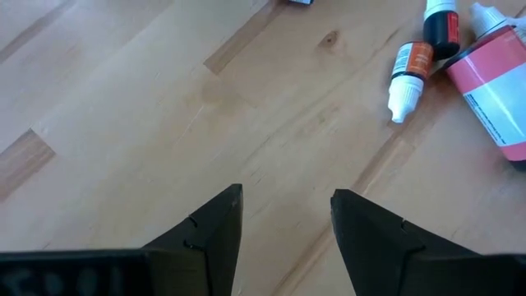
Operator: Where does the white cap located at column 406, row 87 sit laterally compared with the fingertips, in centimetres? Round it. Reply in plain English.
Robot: For the fingers to line up with the white cap located at column 406, row 87, the hand should shift 7 cm right.
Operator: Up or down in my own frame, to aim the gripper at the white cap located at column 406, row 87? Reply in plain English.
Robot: In the gripper's own frame, pointing straight at the white cap located at column 406, row 87 requires the gripper to move up.
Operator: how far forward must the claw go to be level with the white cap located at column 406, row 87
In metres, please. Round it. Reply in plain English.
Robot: The white cap located at column 406, row 87 lies ahead of the gripper tips, along the gripper axis, by 0.06 m.
